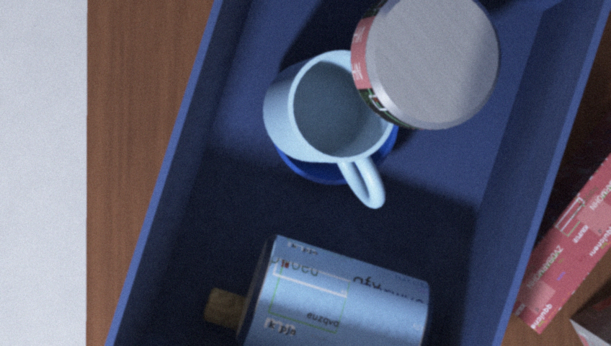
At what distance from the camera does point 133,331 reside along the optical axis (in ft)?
2.12

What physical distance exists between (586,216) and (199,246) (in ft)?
0.85

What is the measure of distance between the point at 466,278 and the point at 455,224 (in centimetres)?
4.9

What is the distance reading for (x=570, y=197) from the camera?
65.6cm

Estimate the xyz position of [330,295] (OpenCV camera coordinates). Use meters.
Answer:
(0.015, 0.074, 0.643)

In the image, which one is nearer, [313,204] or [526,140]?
[526,140]

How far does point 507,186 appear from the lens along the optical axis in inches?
25.95

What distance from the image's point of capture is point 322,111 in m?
0.71

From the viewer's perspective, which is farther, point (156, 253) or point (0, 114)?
point (0, 114)

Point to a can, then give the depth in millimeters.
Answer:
[331, 301], 642 millimeters

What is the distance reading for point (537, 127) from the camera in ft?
2.06

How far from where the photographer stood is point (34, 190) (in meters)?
1.34

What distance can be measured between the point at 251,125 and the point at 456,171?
0.14 meters

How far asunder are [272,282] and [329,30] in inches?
7.42

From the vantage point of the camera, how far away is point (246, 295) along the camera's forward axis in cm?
73.3

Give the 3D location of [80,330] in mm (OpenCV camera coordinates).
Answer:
(-283, 198, 1340)

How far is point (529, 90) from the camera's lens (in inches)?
27.01
